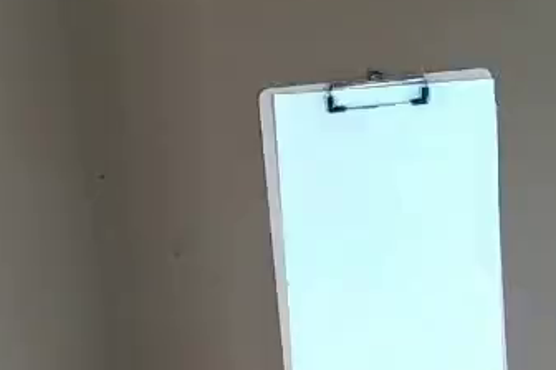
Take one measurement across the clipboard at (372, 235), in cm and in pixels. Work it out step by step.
True size: about 21.8 cm
Edge pixels: (272, 243), (498, 226)
Size in pixels = sqrt((498 - 272)^2 + (243 - 226)^2) = 227 px
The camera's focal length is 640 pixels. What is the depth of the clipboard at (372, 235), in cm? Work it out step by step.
Depth = focal length * true size / size in pixels = 640 * 21.8 / 227 = 61.5 cm
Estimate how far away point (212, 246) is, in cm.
61.3
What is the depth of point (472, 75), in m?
0.598
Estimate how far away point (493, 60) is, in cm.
59.8
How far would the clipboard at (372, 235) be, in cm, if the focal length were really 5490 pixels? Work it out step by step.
Depth = focal length * true size / size in pixels = 5490 * 21.8 / 227 = 527.2 cm
